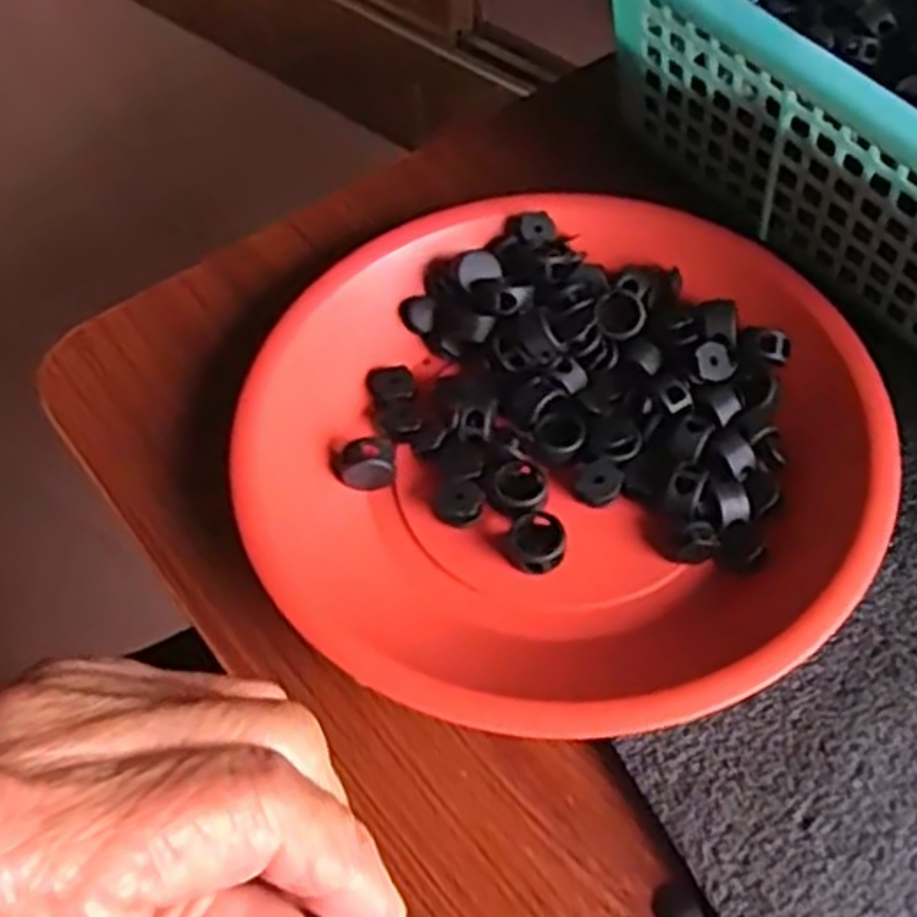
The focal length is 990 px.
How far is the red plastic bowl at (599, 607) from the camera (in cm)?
31.2
